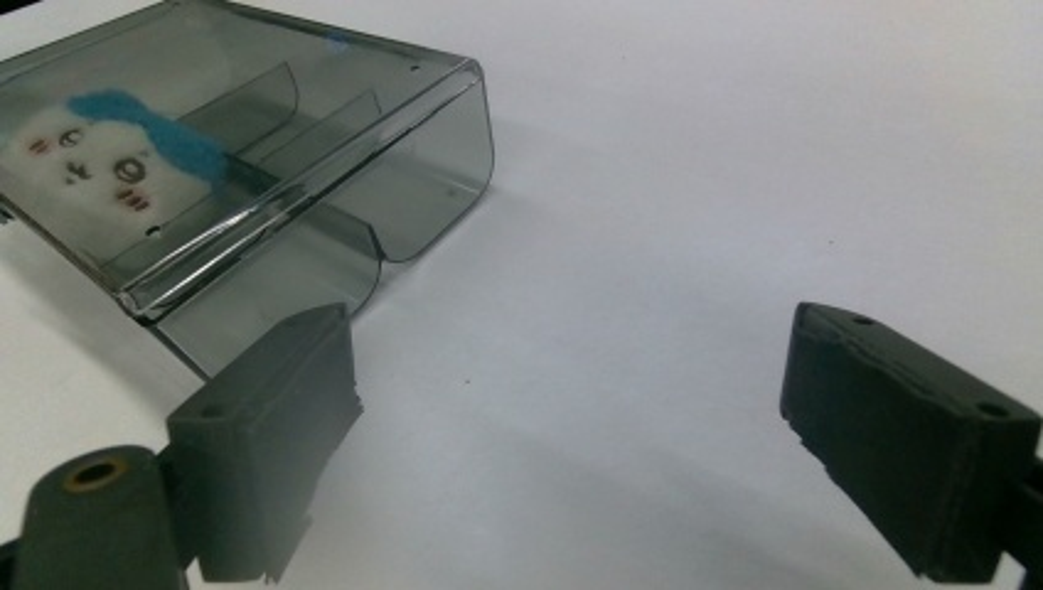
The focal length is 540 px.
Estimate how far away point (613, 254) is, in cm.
17.8
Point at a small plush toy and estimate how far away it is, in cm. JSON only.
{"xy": [114, 165], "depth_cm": 16.9}
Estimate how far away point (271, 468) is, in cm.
6.6
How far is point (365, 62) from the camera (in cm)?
20.8
